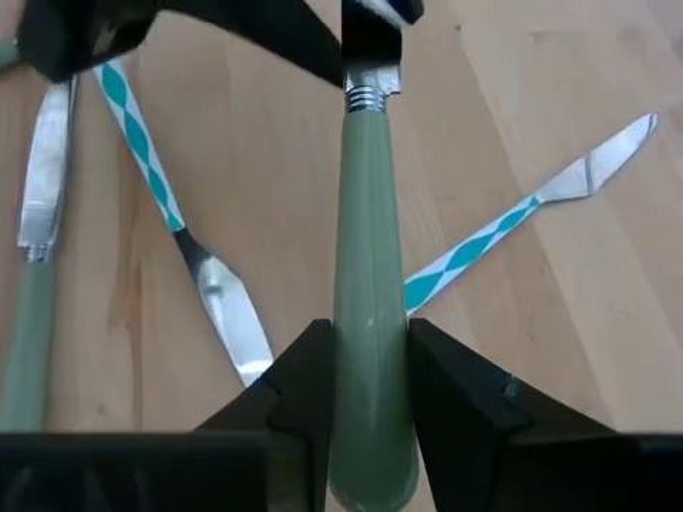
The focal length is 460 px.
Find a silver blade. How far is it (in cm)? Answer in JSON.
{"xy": [50, 150], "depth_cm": 21.4}
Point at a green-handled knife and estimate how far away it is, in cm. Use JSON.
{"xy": [24, 386], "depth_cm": 16.9}
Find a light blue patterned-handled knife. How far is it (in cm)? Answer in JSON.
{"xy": [578, 182], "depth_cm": 23.6}
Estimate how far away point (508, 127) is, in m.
0.249
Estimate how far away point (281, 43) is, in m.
0.145
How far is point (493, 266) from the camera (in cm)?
21.3
